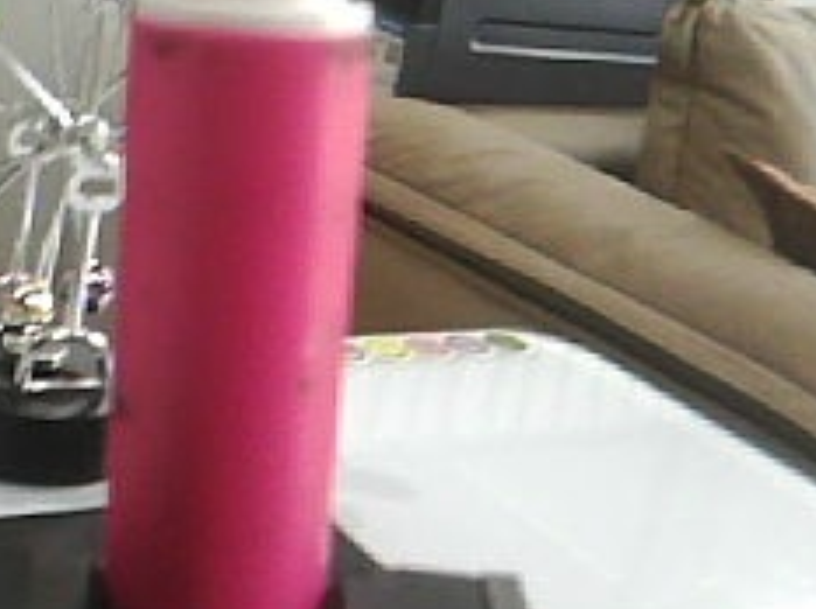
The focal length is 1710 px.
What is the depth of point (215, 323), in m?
0.099
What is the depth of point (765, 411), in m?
1.290
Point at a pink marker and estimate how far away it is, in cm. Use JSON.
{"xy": [250, 47], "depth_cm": 9.4}
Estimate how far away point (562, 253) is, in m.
1.485
